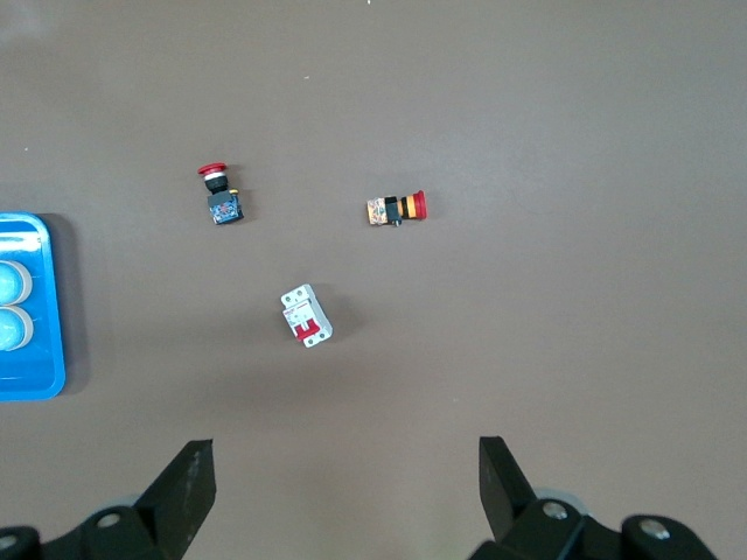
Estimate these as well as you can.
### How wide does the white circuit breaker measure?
Roughly 4.7 centimetres.

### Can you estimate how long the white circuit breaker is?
Roughly 7.5 centimetres.

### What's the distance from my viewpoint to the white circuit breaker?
Roughly 57.6 centimetres.

